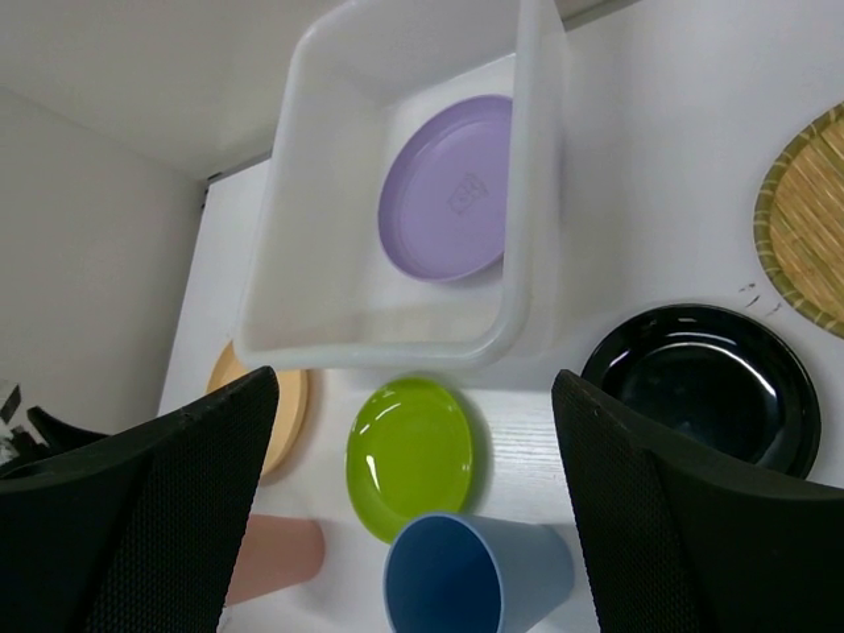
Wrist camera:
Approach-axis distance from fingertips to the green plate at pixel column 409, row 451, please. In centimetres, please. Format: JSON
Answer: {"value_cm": 13.2}
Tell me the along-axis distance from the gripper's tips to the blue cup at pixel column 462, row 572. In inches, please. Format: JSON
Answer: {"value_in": 0.5}
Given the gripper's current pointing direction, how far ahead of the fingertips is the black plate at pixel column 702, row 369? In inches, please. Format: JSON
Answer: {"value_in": 4.6}
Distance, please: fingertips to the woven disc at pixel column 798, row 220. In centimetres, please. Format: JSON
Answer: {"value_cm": 31.8}
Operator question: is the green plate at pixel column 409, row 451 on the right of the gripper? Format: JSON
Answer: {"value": false}
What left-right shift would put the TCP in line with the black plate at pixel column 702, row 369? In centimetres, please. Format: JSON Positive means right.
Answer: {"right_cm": 18.9}
